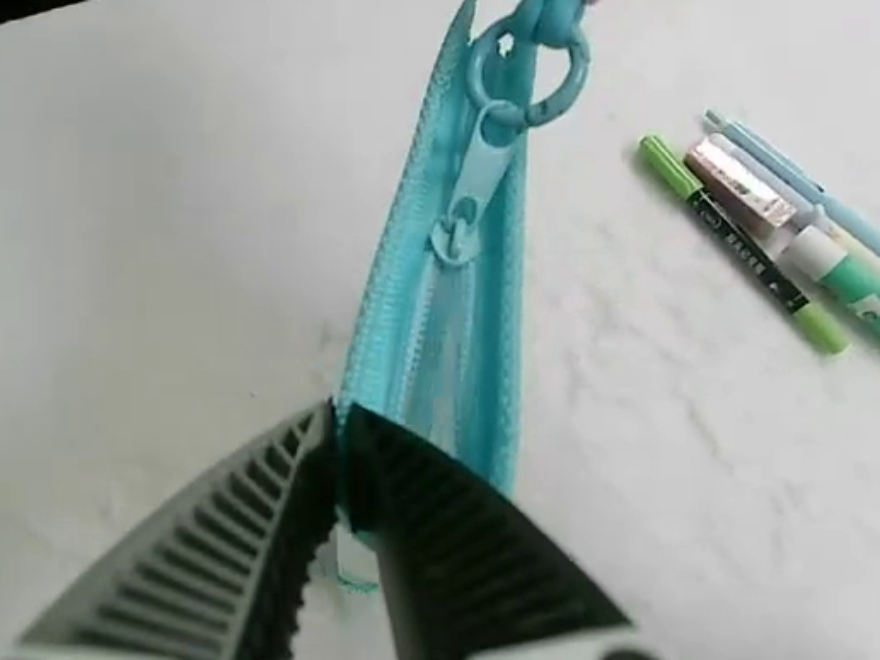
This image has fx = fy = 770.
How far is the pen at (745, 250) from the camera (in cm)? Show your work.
Real span: about 13.0 cm
Endpoints: (641, 141), (840, 350)
Span in the image = sqrt((840 - 641)^2 + (350 - 141)^2) = 289 px
Depth = focal length * real span / span in the image = 770 * 13.0 / 289 = 34.6 cm
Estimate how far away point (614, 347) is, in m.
0.356
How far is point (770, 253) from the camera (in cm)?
35.6
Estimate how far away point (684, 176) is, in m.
0.370
